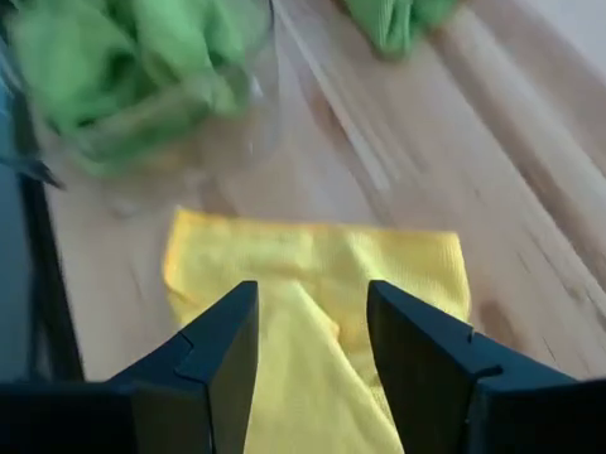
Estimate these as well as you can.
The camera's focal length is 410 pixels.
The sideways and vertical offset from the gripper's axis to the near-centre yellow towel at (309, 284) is 7 mm to the right and 69 mm down.
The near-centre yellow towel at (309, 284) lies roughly 152 mm from the fingertips.
